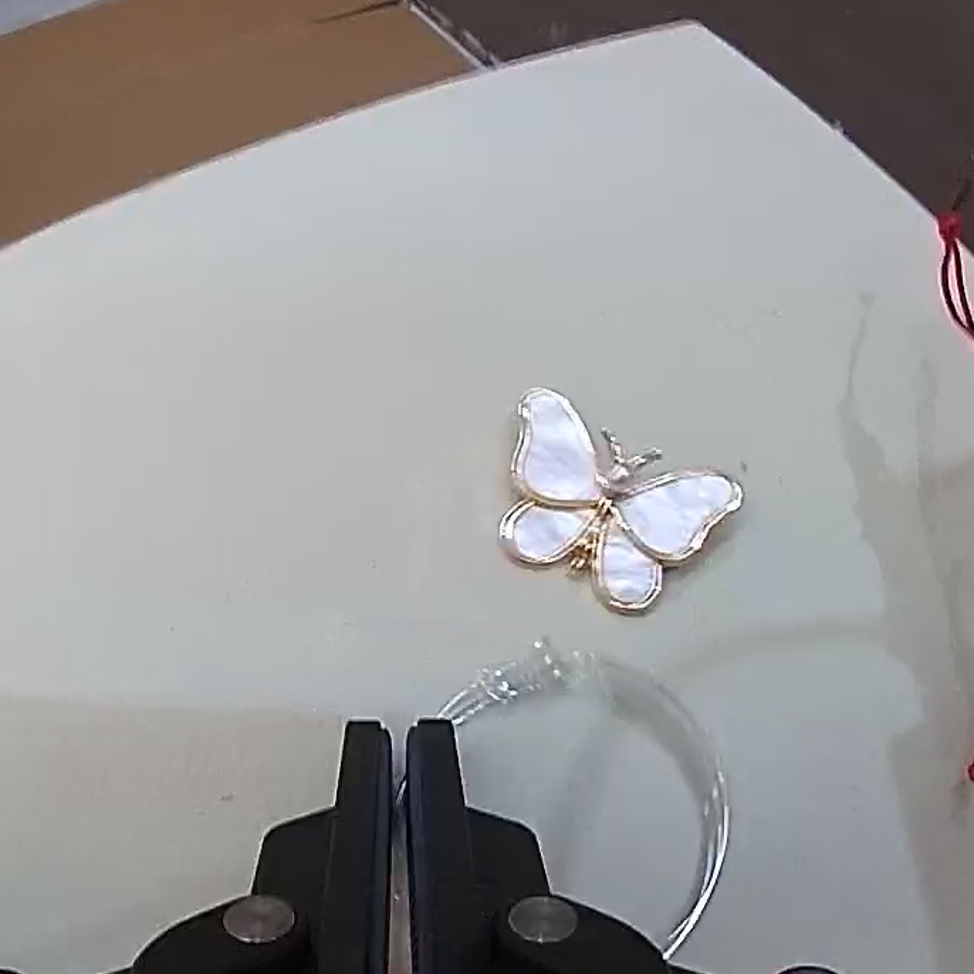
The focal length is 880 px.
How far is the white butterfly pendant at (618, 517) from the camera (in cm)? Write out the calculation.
Real span ≈ 3.5 cm
Endpoints: (511, 465), (693, 555)
Span in pixels = √((693 − 511)² + (555 − 465)²) = 203 px
Depth = focal length × real span ÷ span in pixels = 880 × 3.5 ÷ 203 = 15.2 cm
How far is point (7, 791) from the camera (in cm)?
12.3
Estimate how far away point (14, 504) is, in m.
0.15
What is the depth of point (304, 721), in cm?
13.1
